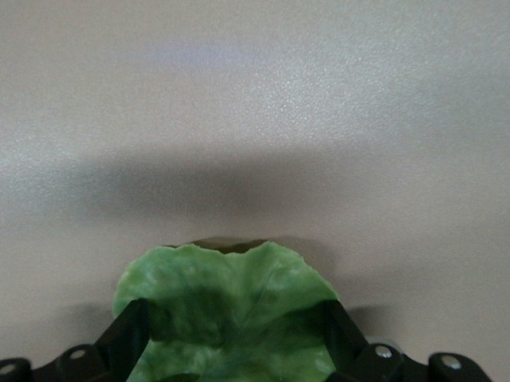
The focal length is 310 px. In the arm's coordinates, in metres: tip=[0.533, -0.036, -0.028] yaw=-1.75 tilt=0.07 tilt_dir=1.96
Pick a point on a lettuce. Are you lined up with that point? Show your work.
Lettuce: pixel (226, 318)
Going straight down, the gripper lands at: (236, 304)
Offset right in the picture ≈ -0.001 m
Offset up in the picture ≈ 0.008 m (measured in the arm's xy plane; from this camera angle, the point appears below the landing spot)
Picture right, in the arm's axes = (cos(yaw), sin(yaw)) = (cos(-1.75), sin(-1.75)) = (-0.178, -0.984)
Picture up, in the arm's axes = (-sin(yaw), cos(yaw)) = (0.984, -0.178)
Move = offset right * picture right + offset up * picture up = -0.001 * (-0.178, -0.984) + 0.008 * (0.984, -0.178) = (0.008, 0.000) m
New position = tip + move = (0.533, -0.036) + (0.008, 0.000) = (0.541, -0.036) m
Distance to move = sqrt(0.008^2 + 0.000^2) = 0.008 m
Lined up (within 0.02 m)? 0.008 < 0.02, so yes
